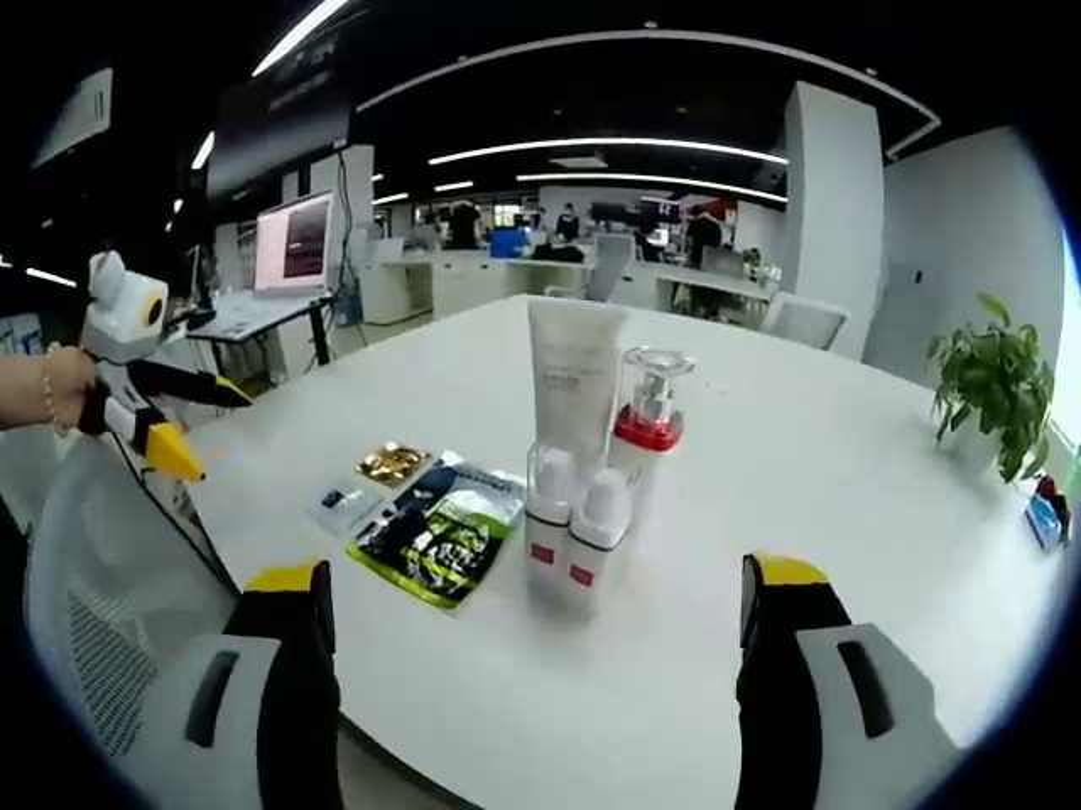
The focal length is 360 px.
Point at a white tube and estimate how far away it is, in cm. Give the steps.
Location: (571, 333)
Edge pixels: (535, 376), (615, 386)
Apparent size = √((615 − 535)² + (386 − 376)²) = 81 px
Real size ≈ 5.0 cm
Distance = focal length × real size ÷ apparent size = 360 × 5.0 ÷ 81 = 22.2 cm
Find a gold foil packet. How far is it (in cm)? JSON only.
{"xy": [392, 464], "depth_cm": 37.1}
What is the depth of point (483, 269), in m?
2.669
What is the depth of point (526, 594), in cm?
23.5
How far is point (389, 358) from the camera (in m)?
0.679
